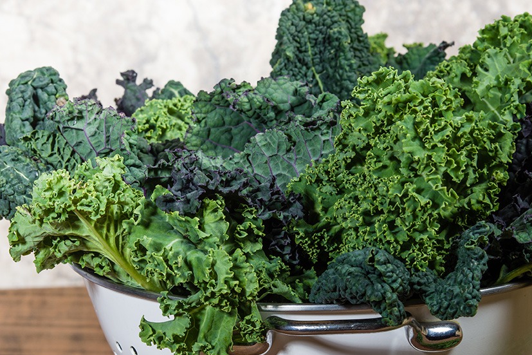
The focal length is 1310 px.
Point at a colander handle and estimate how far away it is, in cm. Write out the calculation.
Location: (368, 325)
Endpoints: (234, 346), (461, 331)
Size in the image = sqrt((461 - 234)^2 + (346 - 331)^2) = 227 px
Physical size: about 11.1 cm
Distance = focal length * physical size / size in the image = 1310 * 11.1 / 227 = 64.1 cm
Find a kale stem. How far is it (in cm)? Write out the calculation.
Location: (117, 256)
Endpoints: (74, 212), (159, 290)
Size in the image = sqrt((159 - 74)^2 + (290 - 212)^2) = 115 px
Physical size: about 5.9 cm
Distance = focal length * physical size / size in the image = 1310 * 5.9 / 115 = 67.2 cm
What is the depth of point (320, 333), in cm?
63.5
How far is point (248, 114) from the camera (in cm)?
75.1
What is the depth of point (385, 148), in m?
0.668
